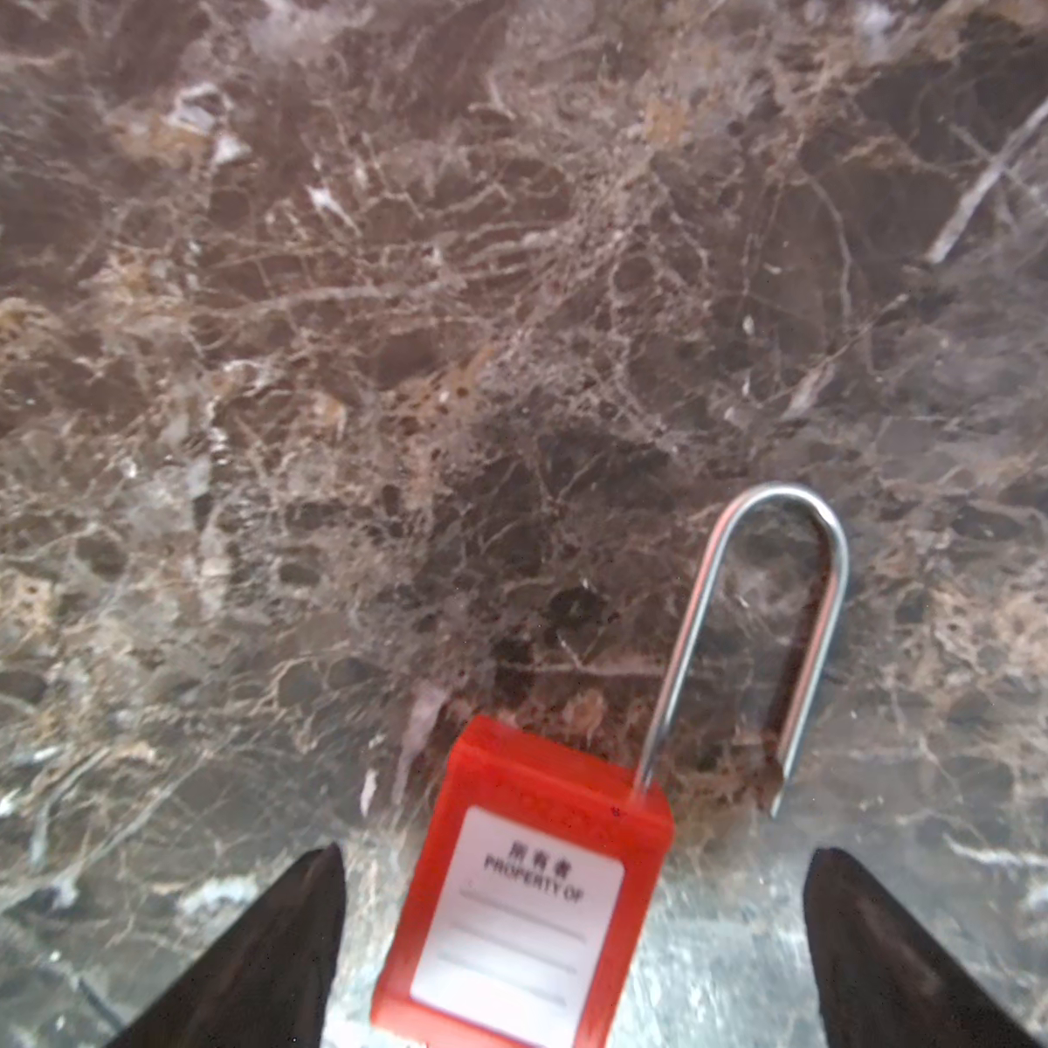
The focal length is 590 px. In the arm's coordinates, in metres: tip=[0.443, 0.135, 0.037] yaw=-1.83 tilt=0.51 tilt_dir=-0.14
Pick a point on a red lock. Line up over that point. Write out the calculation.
Red lock: pixel (528, 906)
Where the gripper would land: (565, 872)
Gap right in the image ≈ -0.006 m
Gap up in the image ≈ -0.005 m
Image right, in the arm's axes = (cos(yaw), sin(yaw)) = (cos(-1.83), sin(-1.83)) = (-0.256, -0.967)
Image up, in the arm's axes = (-sin(yaw), cos(yaw)) = (0.967, -0.256)
Move = gap right × image right + gap up × image up = -0.006 × (-0.256, -0.967) + (-0.005) × (0.967, -0.256) = (-0.003, 0.007) m
Target = tip + move = (0.443, 0.135) + (-0.003, 0.007) = (0.440, 0.142) m
Distance to move = √((-0.003)² + 0.007²) = 0.008 m
Lined up already (within 0.02 m)? 0.008 < 0.02, so yes
